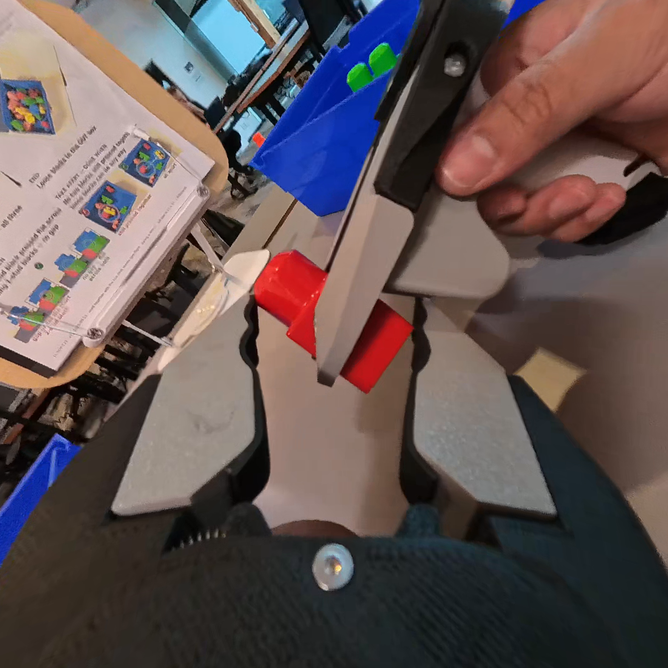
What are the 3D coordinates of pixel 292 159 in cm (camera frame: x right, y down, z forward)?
(-4.2, -17.8, 34.5)

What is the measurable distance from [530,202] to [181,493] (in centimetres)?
15.2

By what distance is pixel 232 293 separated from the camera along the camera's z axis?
1.629 ft

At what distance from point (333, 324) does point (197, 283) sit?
1.662 meters

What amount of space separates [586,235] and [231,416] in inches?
6.55

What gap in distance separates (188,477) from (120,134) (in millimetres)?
426

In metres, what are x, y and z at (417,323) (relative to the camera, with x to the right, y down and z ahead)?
(0.031, -0.004, 0.126)

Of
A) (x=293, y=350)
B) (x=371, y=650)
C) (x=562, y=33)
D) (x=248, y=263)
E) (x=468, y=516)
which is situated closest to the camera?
(x=371, y=650)

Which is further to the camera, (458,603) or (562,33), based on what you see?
(562,33)

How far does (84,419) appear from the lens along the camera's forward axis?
3.749 m

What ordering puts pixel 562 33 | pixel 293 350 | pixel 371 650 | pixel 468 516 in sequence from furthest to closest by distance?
pixel 293 350
pixel 562 33
pixel 468 516
pixel 371 650

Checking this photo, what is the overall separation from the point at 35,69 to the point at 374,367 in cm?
44.5

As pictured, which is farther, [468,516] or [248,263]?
[248,263]

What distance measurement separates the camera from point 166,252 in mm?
377

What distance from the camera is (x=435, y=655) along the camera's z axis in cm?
4.2

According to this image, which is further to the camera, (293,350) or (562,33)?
(293,350)

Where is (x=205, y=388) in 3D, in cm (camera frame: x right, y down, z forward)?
(-3.2, 1.4, 8.6)

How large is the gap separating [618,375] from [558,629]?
0.433 ft

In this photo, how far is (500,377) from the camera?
90 millimetres

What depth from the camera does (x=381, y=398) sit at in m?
0.218

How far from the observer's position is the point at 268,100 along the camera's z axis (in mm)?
2695

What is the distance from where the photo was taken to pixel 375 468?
0.194m

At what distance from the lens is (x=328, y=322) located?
11.5 cm
